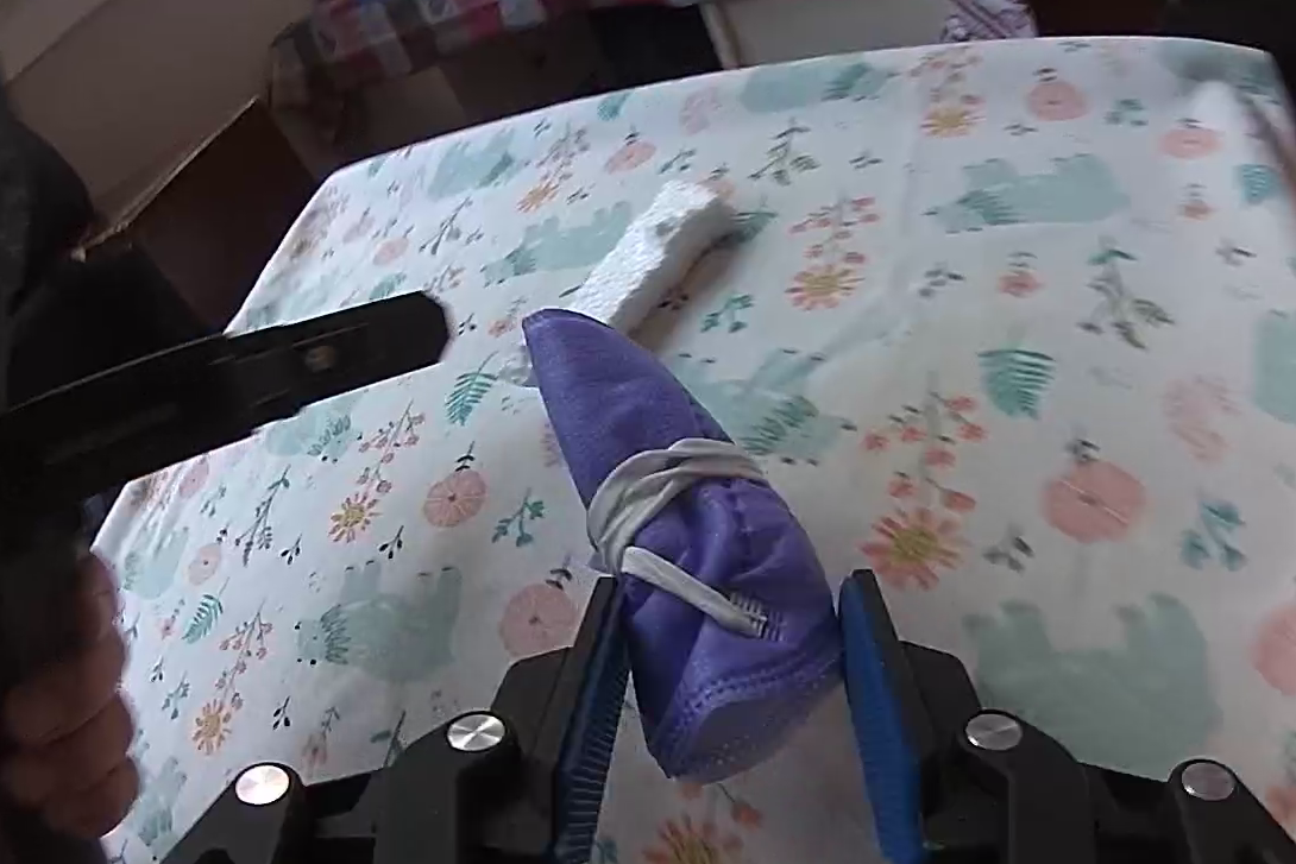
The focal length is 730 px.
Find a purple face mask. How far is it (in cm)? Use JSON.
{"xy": [719, 693], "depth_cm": 10.1}
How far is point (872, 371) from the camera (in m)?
0.201
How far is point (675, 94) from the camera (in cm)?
32.2
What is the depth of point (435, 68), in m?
1.134
